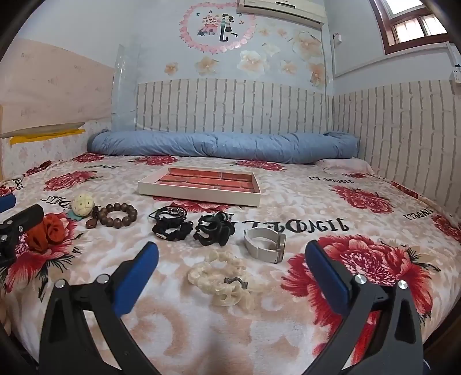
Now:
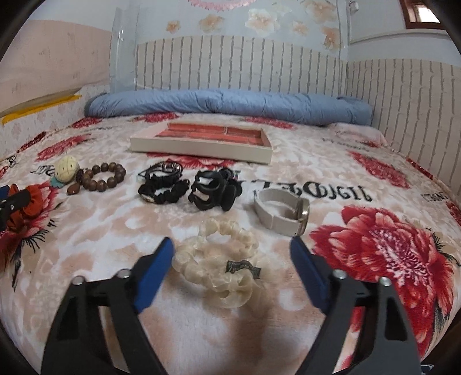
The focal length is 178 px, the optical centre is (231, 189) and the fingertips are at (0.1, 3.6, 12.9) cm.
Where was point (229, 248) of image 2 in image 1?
[226, 271]
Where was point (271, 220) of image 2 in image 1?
[256, 251]
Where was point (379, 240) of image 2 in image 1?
[348, 261]
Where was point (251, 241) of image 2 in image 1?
[241, 264]
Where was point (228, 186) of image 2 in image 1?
[224, 227]
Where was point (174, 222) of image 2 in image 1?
[184, 254]
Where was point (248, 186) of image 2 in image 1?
[239, 226]
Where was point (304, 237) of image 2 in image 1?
[283, 263]
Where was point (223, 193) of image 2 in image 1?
[220, 232]
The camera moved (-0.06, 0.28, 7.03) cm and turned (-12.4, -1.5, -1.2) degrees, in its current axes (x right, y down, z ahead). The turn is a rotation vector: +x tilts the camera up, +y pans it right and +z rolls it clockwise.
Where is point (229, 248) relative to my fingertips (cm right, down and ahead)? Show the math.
Match in image 1: (226, 271)
Lens distortion: too large to triangulate
Estimated depth ≈ 14.3 cm
Right of the camera ≈ -0.2 cm
Down from the camera ≈ 5.0 cm
From the fingertips = (right, down, depth) − fingertips = (-0.2, 5.0, 14.3) − (0.1, 3.6, 12.9) = (-0.3, 1.4, 1.4) cm
Would the fingertips close on that exact spot? maybe
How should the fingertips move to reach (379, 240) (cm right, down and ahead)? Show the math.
Match in image 1: (348, 261)
Lens distortion: too large to triangulate
Estimated depth ≈ 15.7 cm
Right of the camera ≈ 18.7 cm
Down from the camera ≈ 6.5 cm
From the fingertips = (right, down, depth) − fingertips = (18.7, 6.5, 15.7) − (0.1, 3.6, 12.9) = (18.6, 2.9, 2.8) cm
Would the fingertips close on that exact spot? no
